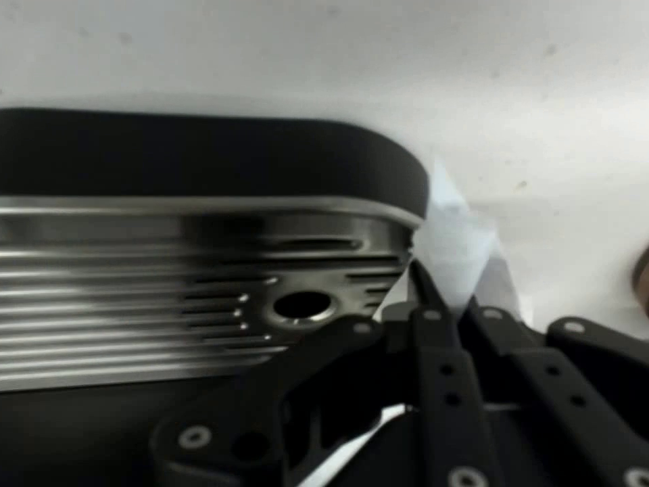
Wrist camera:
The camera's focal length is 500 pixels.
Quick one: depth of the spot at pixel 404,222? [cm]
16.0 centimeters
So how far away from us is the spot at pixel 119,28 in this picture? [cm]
13.3 centimeters
Checking: how far is the spot at pixel 149,222 from the spot at pixel 428,398? [cm]
9.5 centimeters
